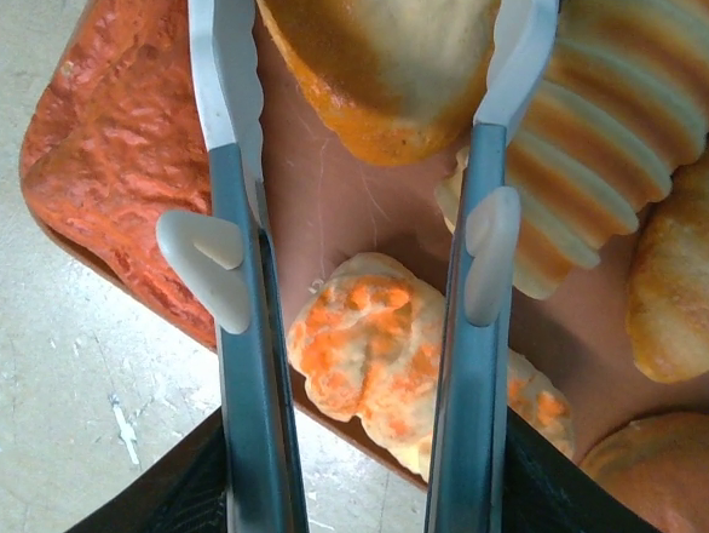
Query: distance the spot at (x=232, y=89) and the rough reddish pastry located at (x=107, y=144)
(in centimeters)
Result: 8.0
Query: Need depth of the rough reddish pastry located at (x=107, y=144) from the camera. (in centimeters)
Result: 15.4
Query: Please estimate how far the spot at (x=386, y=120) lies from the golden pastry located at (x=385, y=58). (in centimeters)
Result: 1.7
